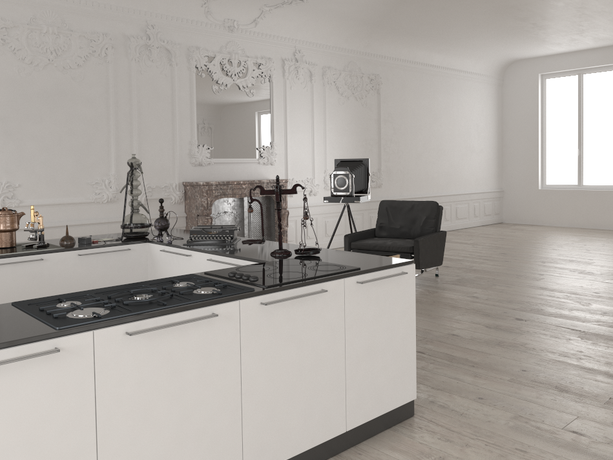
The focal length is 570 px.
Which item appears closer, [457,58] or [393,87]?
[393,87]

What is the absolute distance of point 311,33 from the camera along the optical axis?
912 centimetres

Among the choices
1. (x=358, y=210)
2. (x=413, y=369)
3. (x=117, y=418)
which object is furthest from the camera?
(x=358, y=210)

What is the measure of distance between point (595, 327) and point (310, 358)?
3.36 m

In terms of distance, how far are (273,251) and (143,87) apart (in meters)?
4.69

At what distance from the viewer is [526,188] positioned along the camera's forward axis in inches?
524

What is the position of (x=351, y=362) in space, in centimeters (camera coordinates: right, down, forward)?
(22, 66, 290)

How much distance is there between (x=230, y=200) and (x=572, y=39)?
7541mm

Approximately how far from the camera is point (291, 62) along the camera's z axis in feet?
29.2

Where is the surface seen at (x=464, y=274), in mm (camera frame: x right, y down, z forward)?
(2044, 567, 7446)

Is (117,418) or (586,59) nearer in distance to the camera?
(117,418)

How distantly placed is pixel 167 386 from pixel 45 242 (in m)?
2.51

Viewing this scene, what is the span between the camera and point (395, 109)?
1081 cm

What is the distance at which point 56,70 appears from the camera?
6540mm

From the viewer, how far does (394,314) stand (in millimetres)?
3116

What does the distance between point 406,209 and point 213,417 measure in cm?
535

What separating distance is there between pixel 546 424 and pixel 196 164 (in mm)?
5831

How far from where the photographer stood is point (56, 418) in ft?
6.32

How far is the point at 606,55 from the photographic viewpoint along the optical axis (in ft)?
38.4

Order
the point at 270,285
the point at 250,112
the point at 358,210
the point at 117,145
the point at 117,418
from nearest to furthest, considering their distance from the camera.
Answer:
the point at 117,418 → the point at 270,285 → the point at 117,145 → the point at 250,112 → the point at 358,210

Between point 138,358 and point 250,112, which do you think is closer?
point 138,358

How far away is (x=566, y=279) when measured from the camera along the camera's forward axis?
702cm

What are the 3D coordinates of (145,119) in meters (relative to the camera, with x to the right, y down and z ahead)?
(-2.10, -1.44, 7.34)
